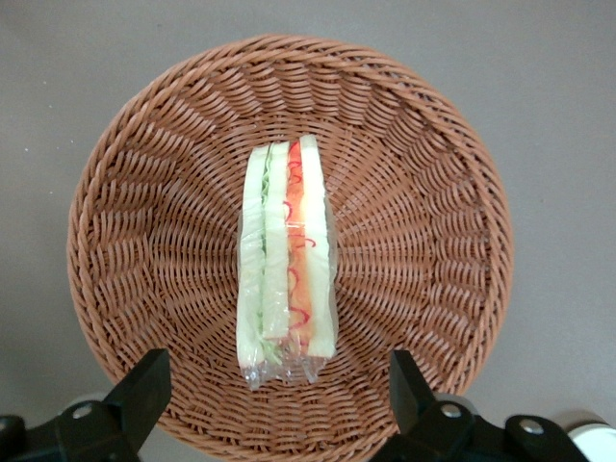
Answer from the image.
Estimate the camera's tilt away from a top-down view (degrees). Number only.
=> 7
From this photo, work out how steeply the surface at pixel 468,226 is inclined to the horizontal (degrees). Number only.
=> 63
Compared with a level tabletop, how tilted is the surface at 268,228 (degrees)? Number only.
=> 45
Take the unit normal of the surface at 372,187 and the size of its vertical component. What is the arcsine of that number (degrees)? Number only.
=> 84
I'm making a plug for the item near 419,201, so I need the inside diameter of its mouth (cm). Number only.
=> 27.0
